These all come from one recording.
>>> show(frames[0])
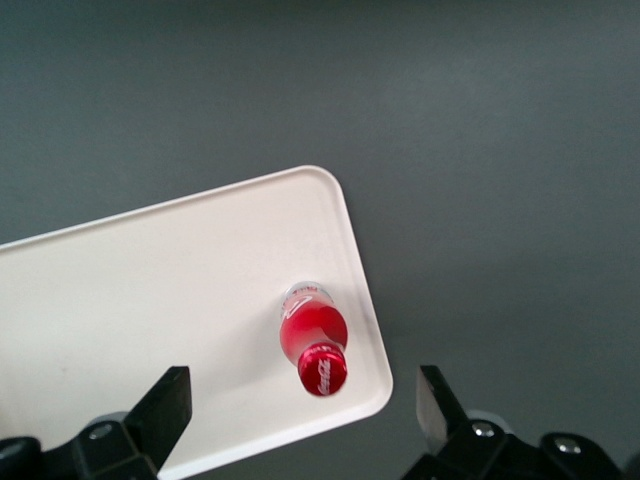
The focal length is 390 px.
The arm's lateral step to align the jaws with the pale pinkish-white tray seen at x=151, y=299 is 16 cm to the left.
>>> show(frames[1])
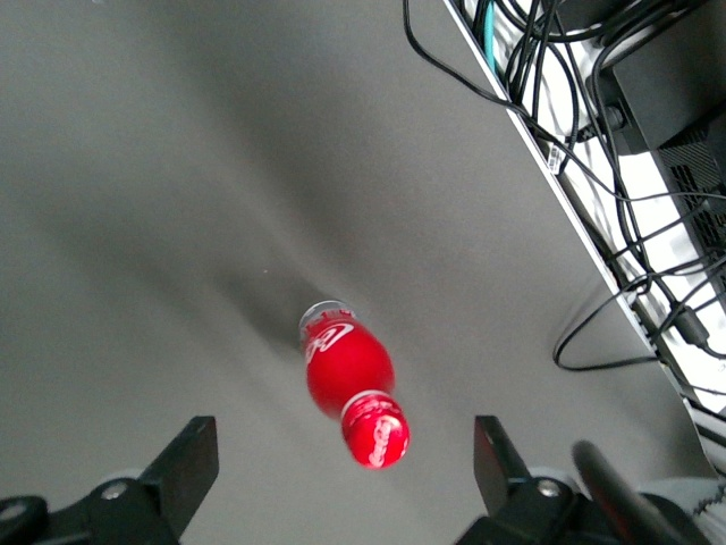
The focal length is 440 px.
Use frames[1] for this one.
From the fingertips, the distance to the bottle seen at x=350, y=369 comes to 7 cm.
